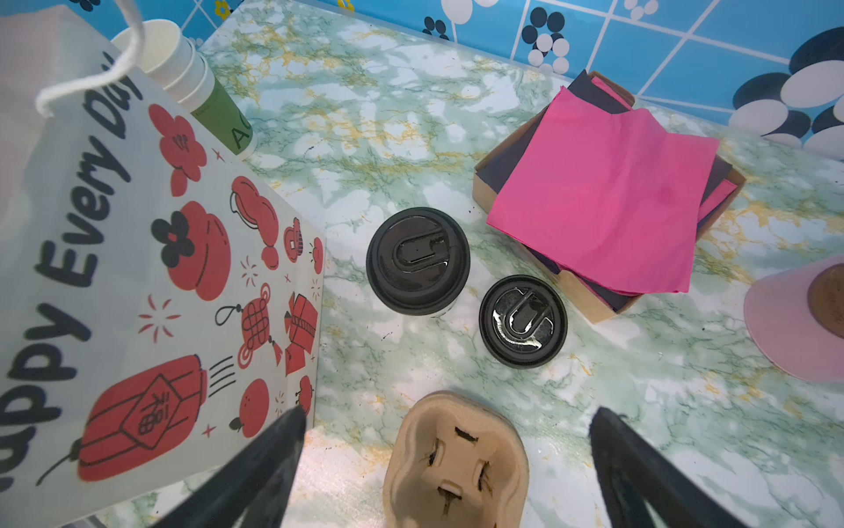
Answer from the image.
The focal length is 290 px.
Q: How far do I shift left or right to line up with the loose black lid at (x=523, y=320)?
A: 7.9 cm right or so.
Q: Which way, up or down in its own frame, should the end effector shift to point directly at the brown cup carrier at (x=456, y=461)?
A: It's down.
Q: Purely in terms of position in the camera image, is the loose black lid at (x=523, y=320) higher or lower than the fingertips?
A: In the camera image, the loose black lid at (x=523, y=320) appears higher than the fingertips.
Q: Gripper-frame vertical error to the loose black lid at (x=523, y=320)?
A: You'd move 9.5 cm down.
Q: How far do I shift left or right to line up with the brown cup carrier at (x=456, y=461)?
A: 1.1 cm right or so.
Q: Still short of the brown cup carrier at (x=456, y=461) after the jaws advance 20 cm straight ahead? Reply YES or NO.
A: NO.
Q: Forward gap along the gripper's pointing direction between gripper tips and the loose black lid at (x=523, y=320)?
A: 16.9 cm from the fingertips.
